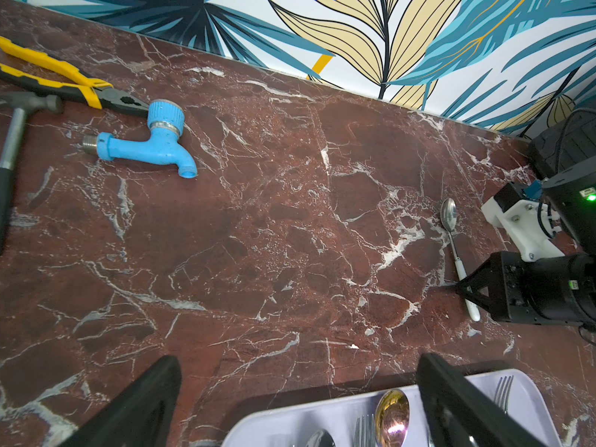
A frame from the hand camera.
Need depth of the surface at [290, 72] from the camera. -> About 0.46 m.
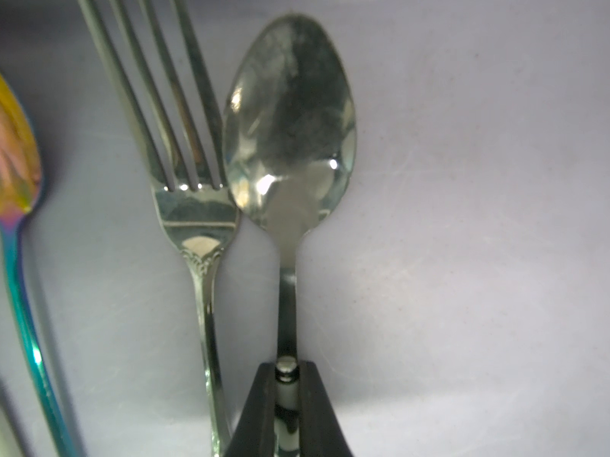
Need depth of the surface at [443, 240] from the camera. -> About 0.09 m.
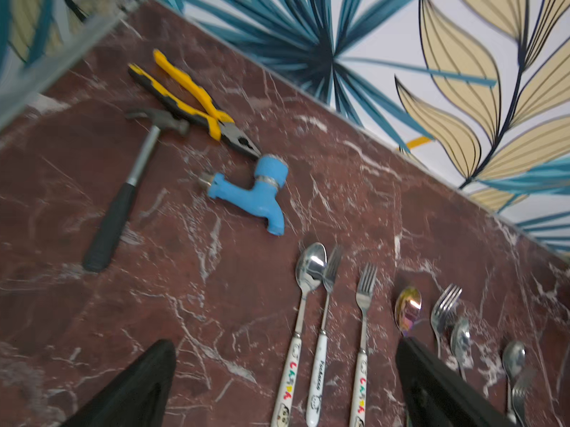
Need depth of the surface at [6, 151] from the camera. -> About 0.22 m.
